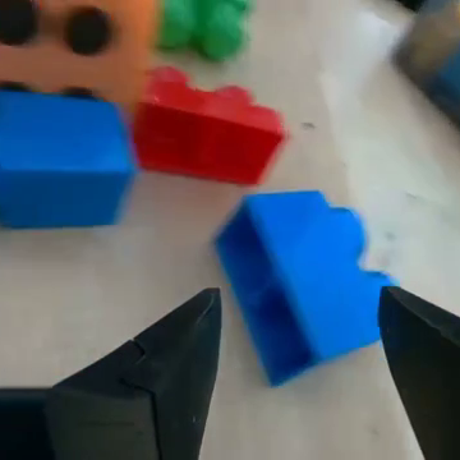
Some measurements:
| the blue block seen at (302,288) width across (m) | 0.058 |
| point-to-point distance the red block seen at (207,128)–the blue block seen at (302,288) (m) | 0.075 |
| depth of the red block seen at (207,128) (m) | 0.166 |
